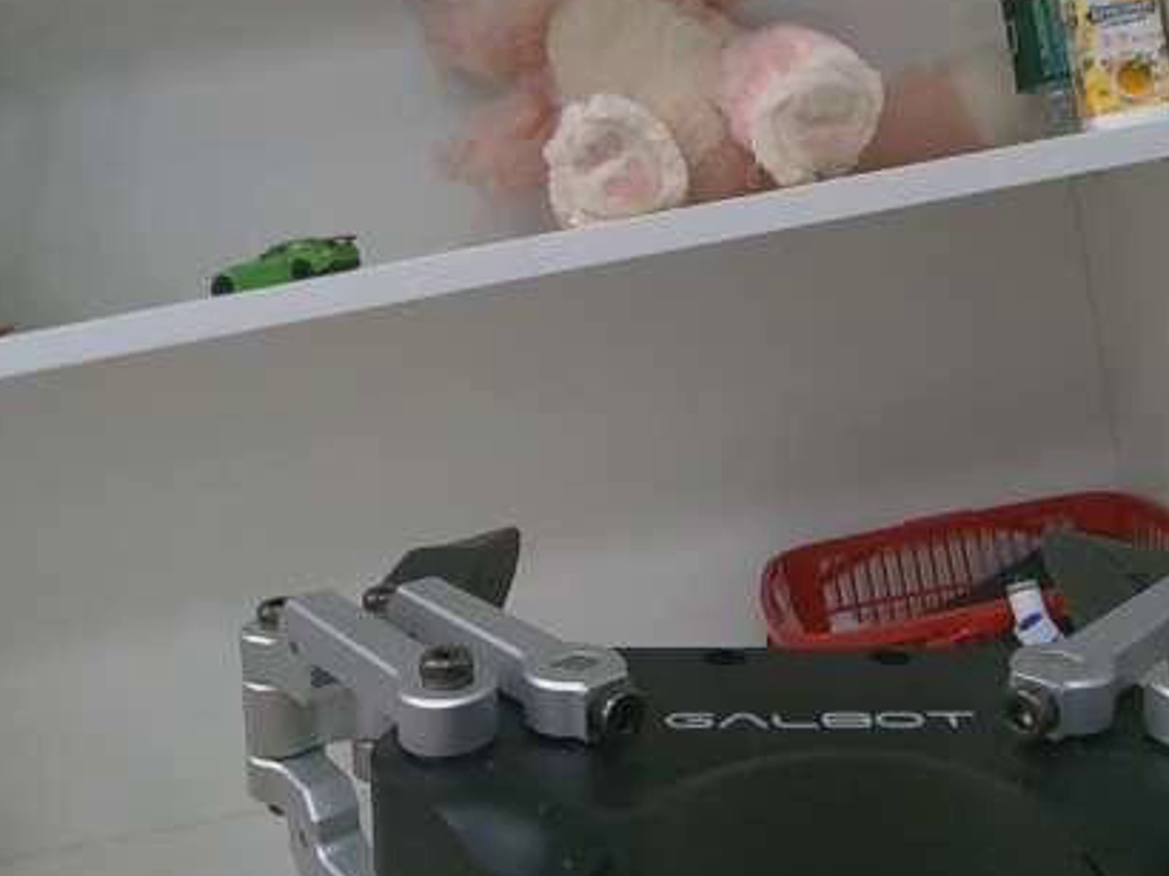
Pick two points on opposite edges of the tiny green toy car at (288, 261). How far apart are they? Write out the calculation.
Physical size ≈ 7.7 cm
Edges: (215, 277), (354, 247)
Size in the image = √((354 − 215)² + (277 − 247)²) = 142 px
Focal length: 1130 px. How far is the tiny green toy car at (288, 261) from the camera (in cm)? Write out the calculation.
Depth = focal length × physical size / size in the image = 1130 × 7.7 / 142 = 61.3 cm
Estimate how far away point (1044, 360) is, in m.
0.76
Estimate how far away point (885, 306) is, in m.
0.75
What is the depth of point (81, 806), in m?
0.77
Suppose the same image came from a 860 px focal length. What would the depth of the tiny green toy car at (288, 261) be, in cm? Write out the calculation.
Depth = focal length × physical size / size in the image = 860 × 7.7 / 142 = 46.6 cm
